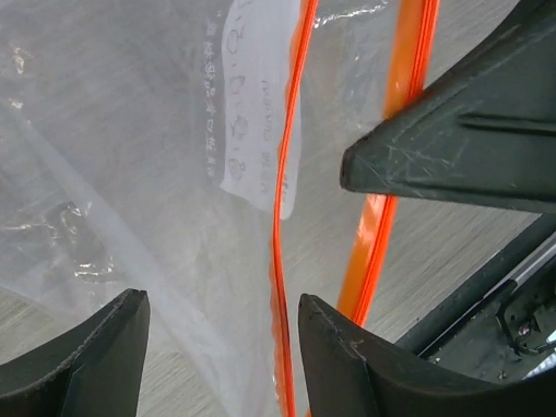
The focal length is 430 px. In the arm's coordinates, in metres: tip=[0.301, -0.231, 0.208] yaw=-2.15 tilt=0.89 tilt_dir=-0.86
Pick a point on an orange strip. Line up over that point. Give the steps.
Orange strip: at (413, 40)
Spot straight below the gripper: (143, 262)
Offset right in the image ≈ 0.047 m
Offset up in the image ≈ 0.081 m
Image right, in the arm's axes = (cos(yaw), sin(yaw)) = (cos(-2.15), sin(-2.15)) = (-0.547, -0.837)
Image up, in the arm's axes = (-sin(yaw), cos(yaw)) = (0.837, -0.547)
Move = offset right × image right + offset up × image up = 0.047 × (-0.547, -0.837) + 0.081 × (0.837, -0.547) = (0.042, -0.084) m
Target = tip + move = (0.301, -0.231) + (0.042, -0.084) = (0.343, -0.315) m
Distance to move = √(0.042² + (-0.084)²) = 0.094 m
Lined up to begin with (within 0.02 m)? 0.094 ≥ 0.02, so no
